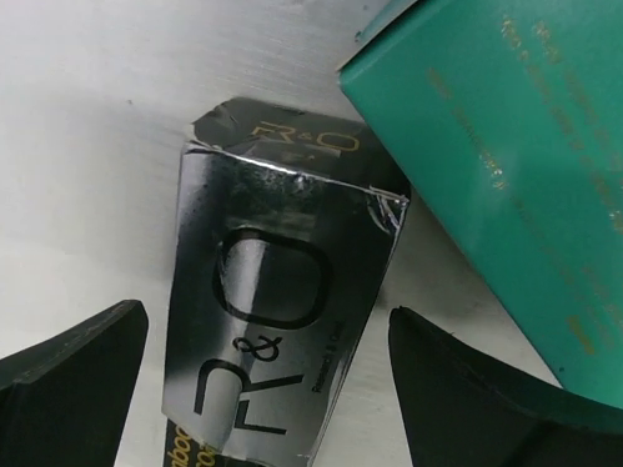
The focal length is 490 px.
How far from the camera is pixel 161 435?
19.9 centimetres

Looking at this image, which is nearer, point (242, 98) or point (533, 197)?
point (533, 197)

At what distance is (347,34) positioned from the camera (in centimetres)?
12.1

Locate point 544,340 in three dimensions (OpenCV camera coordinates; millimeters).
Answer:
(46, 21, 98)

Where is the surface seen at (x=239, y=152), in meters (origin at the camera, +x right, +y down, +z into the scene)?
(-0.014, -0.016, 0.096)

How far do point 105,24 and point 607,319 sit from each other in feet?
0.437

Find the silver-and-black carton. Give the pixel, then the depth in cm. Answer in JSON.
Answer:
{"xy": [261, 380], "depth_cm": 11.8}

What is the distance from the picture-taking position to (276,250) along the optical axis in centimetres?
10.1

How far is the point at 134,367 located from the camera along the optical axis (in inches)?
5.36

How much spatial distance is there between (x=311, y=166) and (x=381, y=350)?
0.288 ft

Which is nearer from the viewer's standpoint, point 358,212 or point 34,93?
point 358,212

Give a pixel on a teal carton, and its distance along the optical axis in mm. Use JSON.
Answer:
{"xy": [533, 167], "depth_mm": 83}

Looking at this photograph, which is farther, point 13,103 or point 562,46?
point 13,103

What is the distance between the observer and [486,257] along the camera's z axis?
0.300ft

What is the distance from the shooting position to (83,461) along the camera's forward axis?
0.100 meters

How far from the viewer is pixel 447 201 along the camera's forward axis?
87 mm

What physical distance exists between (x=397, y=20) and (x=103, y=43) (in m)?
0.086

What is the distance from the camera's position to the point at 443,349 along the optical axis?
0.347ft

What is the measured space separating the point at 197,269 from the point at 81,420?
41 mm
